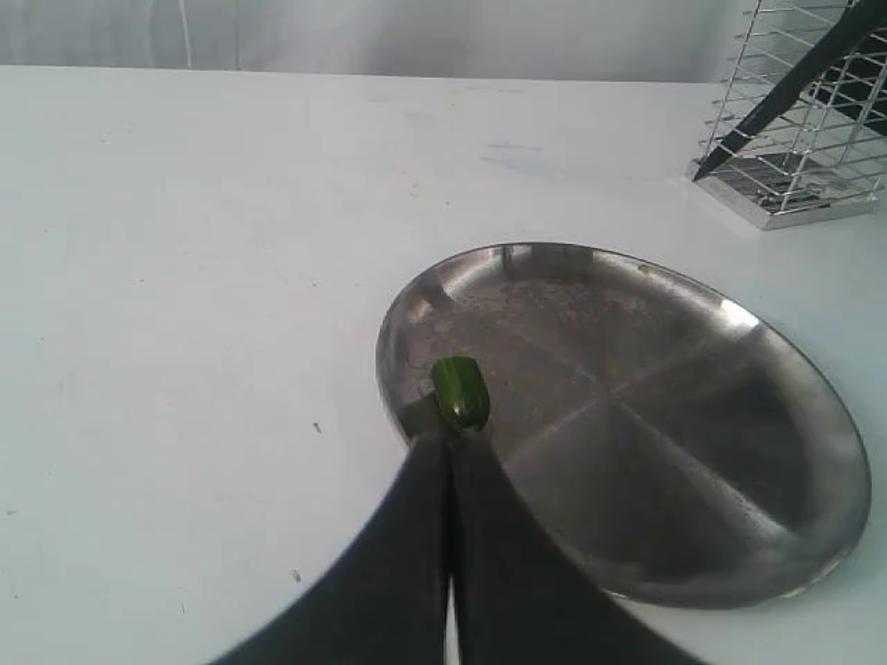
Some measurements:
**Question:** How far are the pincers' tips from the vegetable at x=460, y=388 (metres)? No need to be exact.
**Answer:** Close to 0.21 metres.

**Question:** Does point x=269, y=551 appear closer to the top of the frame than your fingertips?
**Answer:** No.

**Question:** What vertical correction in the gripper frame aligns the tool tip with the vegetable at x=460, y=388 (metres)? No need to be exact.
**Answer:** Move 0.08 metres down.

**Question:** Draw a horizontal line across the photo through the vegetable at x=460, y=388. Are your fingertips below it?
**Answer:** Yes.

